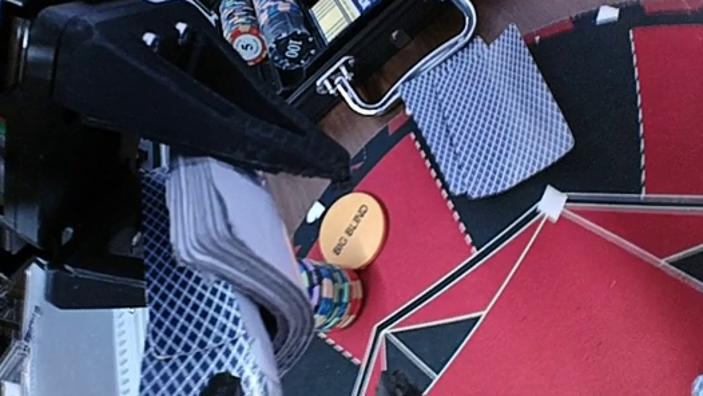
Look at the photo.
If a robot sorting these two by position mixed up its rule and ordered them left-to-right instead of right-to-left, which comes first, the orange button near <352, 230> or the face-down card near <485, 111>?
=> The orange button
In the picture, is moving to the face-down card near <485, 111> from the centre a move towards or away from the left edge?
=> Away from
